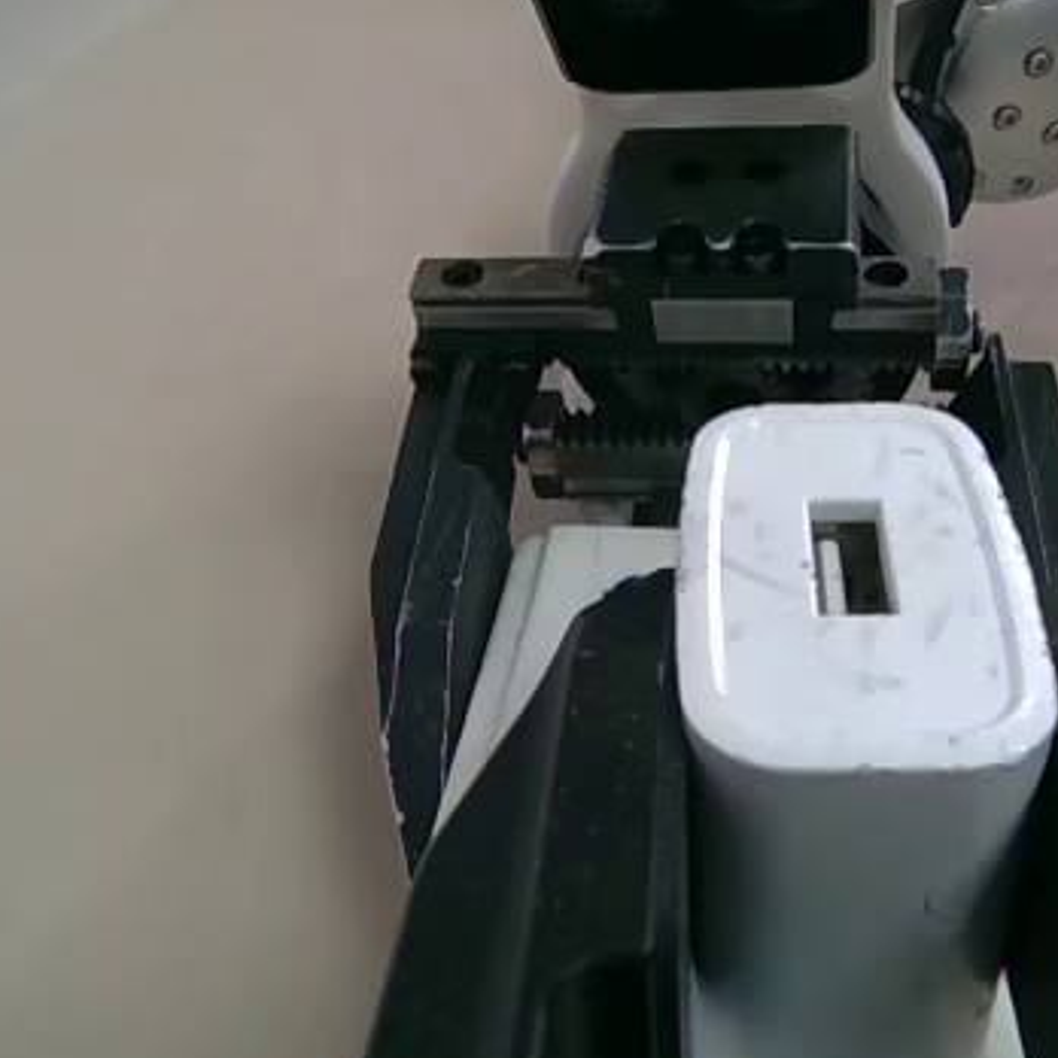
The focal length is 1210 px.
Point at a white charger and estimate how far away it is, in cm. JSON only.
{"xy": [861, 791], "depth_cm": 6.6}
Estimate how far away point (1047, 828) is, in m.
0.070
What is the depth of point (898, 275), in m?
0.162
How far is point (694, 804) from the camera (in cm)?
7.2
